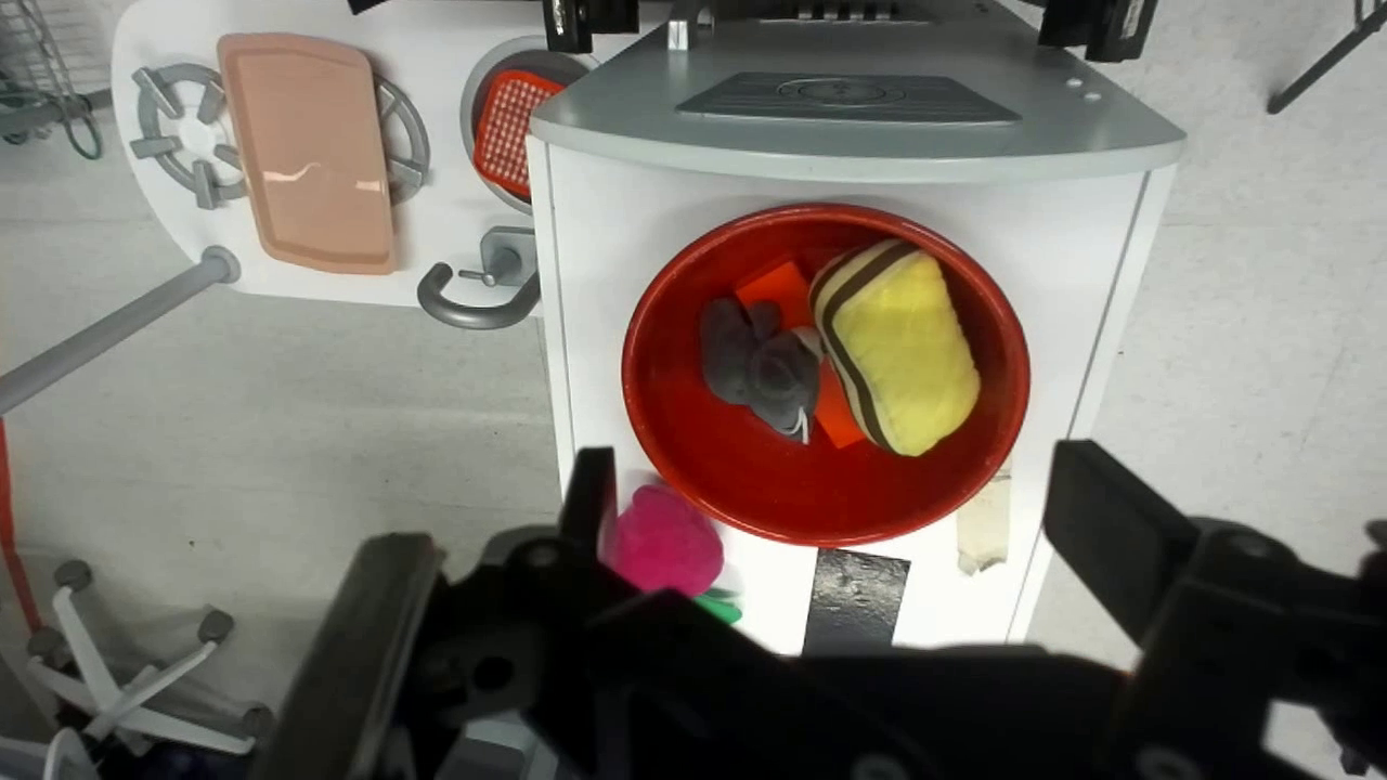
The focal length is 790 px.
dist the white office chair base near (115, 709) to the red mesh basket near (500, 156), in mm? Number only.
2191
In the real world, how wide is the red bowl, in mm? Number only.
157
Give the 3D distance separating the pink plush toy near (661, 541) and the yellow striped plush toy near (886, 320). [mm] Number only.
170
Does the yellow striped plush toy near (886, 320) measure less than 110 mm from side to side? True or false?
True.
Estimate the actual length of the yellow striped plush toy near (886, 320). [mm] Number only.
83
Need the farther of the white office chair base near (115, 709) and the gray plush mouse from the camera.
white office chair base
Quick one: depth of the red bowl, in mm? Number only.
372
